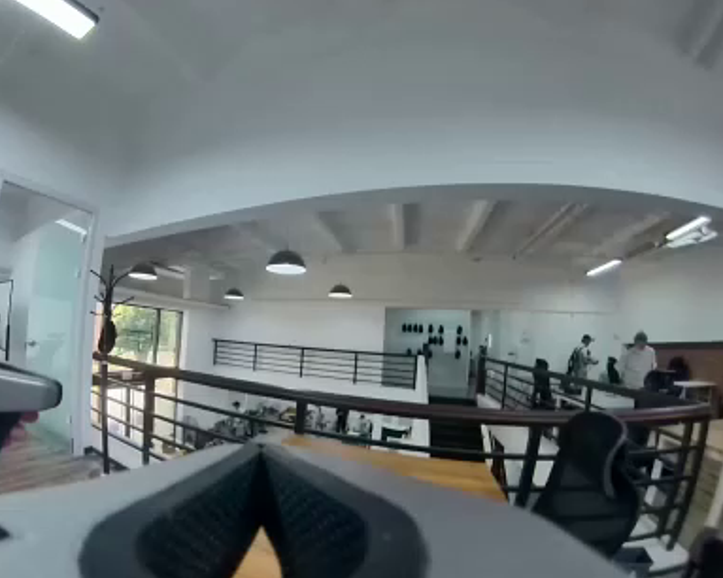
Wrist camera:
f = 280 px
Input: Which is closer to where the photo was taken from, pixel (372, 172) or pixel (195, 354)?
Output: pixel (372, 172)
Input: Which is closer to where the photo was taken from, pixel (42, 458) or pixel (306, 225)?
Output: pixel (42, 458)
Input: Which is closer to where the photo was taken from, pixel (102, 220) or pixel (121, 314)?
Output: pixel (102, 220)
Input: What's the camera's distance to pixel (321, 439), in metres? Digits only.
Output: 1.49
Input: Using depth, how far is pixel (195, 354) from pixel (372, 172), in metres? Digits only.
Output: 6.86
